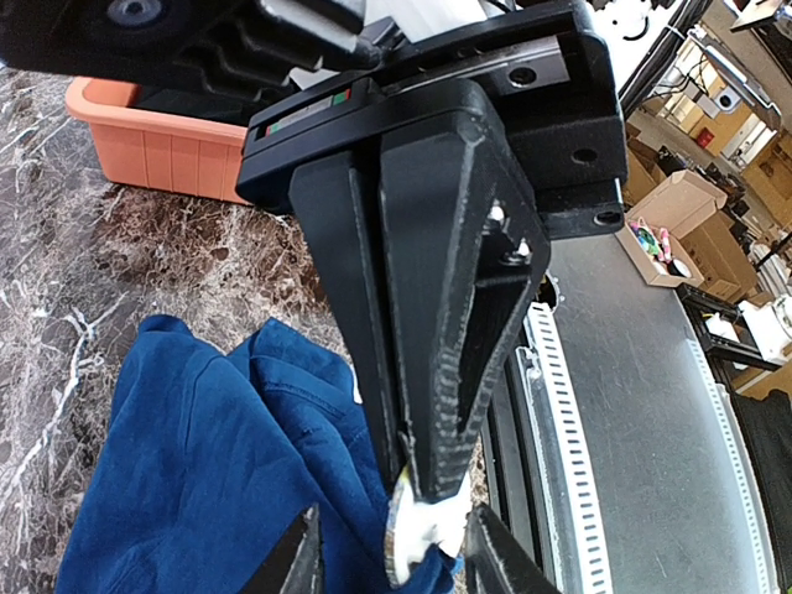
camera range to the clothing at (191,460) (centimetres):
18.8
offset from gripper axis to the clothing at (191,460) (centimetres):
left: 10.1; down: 6.4
